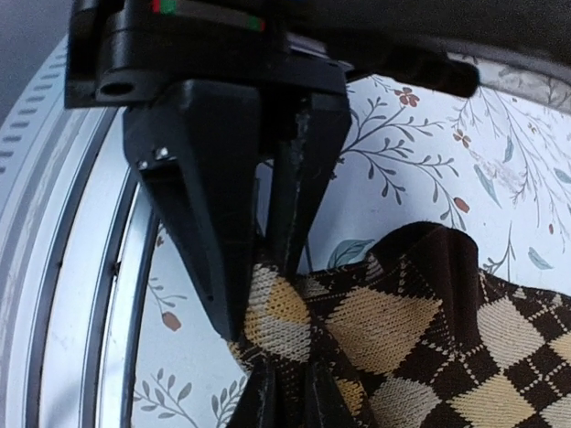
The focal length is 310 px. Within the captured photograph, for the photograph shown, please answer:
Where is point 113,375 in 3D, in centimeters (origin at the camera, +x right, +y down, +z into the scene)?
(-6.7, 6.3, 9.8)

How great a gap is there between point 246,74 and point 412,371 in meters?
0.111

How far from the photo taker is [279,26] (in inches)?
2.83

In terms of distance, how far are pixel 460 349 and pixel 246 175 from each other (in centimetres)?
10.9

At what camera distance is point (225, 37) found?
62 mm

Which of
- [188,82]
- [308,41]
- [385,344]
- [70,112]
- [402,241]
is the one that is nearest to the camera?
[188,82]

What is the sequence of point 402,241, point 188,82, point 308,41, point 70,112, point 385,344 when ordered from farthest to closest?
1. point 70,112
2. point 402,241
3. point 385,344
4. point 308,41
5. point 188,82

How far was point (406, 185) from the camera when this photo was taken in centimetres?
15.5

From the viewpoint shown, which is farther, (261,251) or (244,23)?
(261,251)

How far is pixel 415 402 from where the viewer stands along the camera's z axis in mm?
94

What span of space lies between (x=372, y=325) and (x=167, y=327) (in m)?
0.078

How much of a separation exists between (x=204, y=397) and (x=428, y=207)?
137 millimetres

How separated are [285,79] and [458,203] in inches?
5.09

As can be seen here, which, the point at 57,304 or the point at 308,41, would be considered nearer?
the point at 308,41

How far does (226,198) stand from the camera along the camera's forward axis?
0.236ft

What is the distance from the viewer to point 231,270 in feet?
0.267

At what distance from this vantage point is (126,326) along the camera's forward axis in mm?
107

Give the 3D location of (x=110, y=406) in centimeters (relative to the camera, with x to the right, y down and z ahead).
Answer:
(-6.8, 7.5, 9.2)

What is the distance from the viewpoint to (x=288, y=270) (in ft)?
0.314

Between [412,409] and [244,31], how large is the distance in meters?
0.131

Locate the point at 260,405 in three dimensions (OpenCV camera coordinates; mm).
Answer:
(-6, 46, 65)

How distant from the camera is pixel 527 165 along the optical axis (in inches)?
7.14
